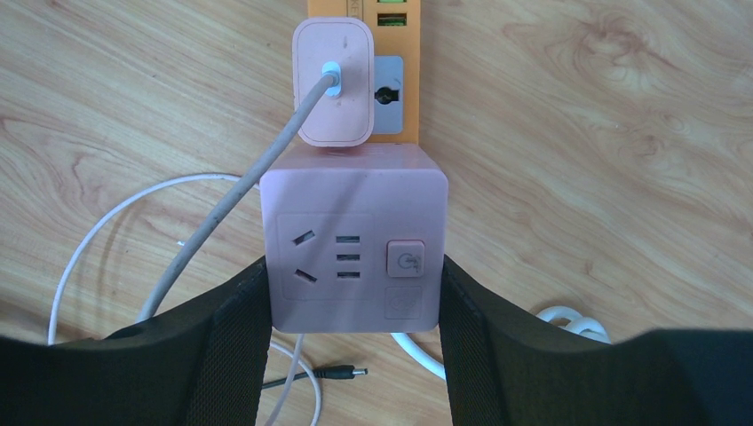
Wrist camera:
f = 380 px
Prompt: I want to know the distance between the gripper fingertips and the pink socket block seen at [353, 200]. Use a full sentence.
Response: The Euclidean distance from the gripper fingertips to the pink socket block seen at [353, 200] is 1.6 inches.

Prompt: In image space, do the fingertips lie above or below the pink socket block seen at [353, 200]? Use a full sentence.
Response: In the shot, the fingertips are below the pink socket block seen at [353, 200].

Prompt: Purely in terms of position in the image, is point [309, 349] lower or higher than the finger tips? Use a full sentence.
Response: In the image, point [309, 349] appears lower than the finger tips.

